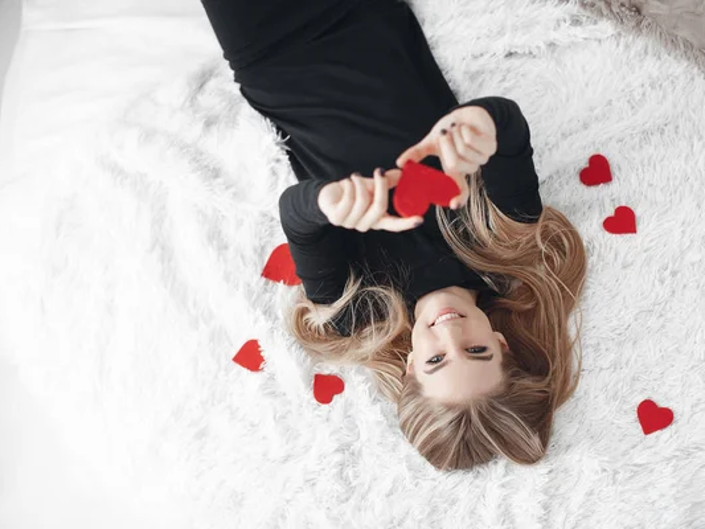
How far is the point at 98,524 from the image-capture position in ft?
4.37

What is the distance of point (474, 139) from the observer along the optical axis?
1.02 meters

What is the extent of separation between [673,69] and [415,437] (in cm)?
86

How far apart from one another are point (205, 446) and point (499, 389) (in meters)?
0.54

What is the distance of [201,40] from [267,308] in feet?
1.89

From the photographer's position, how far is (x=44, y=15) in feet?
4.91

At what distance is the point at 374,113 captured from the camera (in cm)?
132

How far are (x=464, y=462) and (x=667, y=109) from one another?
778 mm

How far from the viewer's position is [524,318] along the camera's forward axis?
1.37 metres

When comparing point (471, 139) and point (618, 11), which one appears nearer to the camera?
point (471, 139)

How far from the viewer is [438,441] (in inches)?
46.9

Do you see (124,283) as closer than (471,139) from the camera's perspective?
No

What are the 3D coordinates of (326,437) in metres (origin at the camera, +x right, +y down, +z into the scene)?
(-0.05, 0.31, 1.29)

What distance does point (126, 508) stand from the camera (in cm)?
132

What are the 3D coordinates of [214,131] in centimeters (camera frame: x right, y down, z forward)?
(-27, -26, 140)

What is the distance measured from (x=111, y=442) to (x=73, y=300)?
273 mm

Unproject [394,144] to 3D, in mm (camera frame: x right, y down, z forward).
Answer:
(78, -220, 1305)

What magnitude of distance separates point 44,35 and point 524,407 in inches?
47.9

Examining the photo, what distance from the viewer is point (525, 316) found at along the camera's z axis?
137 cm

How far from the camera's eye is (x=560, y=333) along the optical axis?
4.34 feet

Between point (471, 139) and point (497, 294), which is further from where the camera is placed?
point (497, 294)
